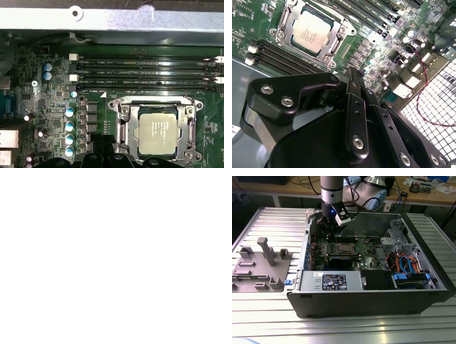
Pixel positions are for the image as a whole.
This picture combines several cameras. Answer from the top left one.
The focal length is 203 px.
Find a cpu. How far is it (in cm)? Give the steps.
Position in the image: (157, 133)
Edges: (138, 133), (178, 133)
Apparent size = 178 - 138 = 40 px
Real size ≈ 4.3 cm
Distance from the camera = focal length * real size / apparent size = 203 * 4.3 / 40 = 21.8 cm
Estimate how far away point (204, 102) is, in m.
0.22
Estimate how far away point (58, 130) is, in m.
0.21
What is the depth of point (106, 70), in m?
0.21
